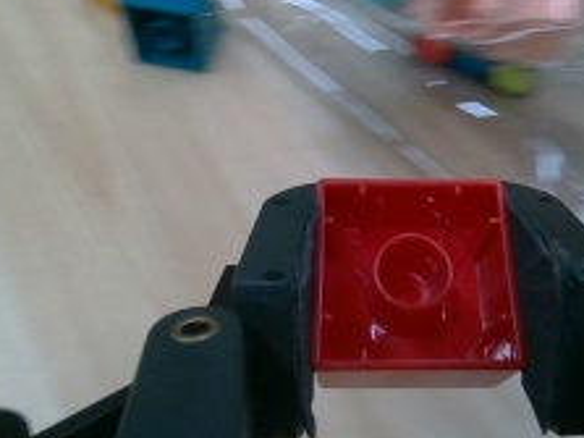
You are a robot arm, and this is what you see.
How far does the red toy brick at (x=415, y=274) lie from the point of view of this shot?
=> ~92 mm.
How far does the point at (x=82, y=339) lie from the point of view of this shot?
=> ~184 mm.
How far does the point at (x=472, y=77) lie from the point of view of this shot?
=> ~242 mm.
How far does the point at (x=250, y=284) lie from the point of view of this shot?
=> ~73 mm.
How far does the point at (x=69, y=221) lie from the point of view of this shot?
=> ~206 mm.
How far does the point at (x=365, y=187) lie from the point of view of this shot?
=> ~96 mm.
